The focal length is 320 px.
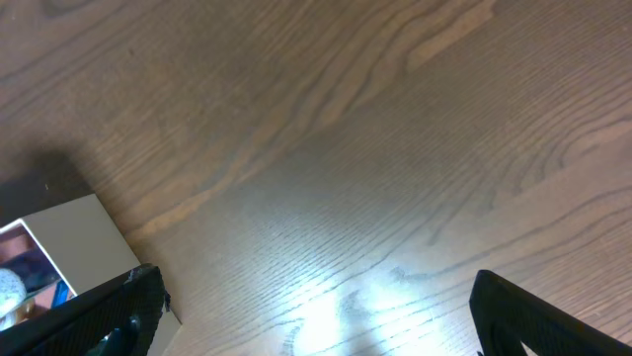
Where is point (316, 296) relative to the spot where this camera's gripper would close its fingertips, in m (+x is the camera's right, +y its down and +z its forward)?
(0.004, 0.107, 0.286)

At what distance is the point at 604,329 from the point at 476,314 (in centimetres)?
44.3

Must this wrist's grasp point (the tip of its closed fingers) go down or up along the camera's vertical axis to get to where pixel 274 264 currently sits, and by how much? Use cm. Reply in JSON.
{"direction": "down", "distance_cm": 6.8}

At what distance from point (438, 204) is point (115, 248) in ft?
1.174

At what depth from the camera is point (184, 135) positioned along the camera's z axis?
350mm

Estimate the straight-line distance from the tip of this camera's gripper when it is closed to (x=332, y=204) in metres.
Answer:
0.266

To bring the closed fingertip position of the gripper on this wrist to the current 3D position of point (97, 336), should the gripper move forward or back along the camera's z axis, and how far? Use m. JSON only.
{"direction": "back", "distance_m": 0.025}

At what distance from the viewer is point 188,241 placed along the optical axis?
1.219ft

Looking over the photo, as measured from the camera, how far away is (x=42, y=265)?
0.306 m

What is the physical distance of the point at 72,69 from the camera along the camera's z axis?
339 millimetres

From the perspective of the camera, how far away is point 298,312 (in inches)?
15.16

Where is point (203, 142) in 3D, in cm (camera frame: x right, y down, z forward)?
(-12.0, -3.7, 35.1)

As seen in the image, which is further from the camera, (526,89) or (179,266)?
(179,266)

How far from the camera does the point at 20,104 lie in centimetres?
34.6

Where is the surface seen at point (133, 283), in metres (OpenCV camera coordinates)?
(-0.046, 0.027, 0.082)

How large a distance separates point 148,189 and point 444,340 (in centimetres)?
39.5

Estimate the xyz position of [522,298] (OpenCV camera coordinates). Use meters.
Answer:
(0.049, 0.028, 0.074)

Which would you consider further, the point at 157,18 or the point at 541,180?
the point at 541,180

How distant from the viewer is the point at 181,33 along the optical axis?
33.1 centimetres

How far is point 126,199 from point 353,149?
26.2cm

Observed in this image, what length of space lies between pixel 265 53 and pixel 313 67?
5.2 cm

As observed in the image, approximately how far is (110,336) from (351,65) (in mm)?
310

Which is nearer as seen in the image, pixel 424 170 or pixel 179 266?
pixel 424 170

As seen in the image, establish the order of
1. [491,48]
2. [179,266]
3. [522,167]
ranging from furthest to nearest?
[179,266], [522,167], [491,48]

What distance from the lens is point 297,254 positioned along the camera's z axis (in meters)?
0.371

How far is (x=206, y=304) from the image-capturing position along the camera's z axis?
0.385 m

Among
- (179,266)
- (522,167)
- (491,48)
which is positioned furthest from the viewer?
(179,266)
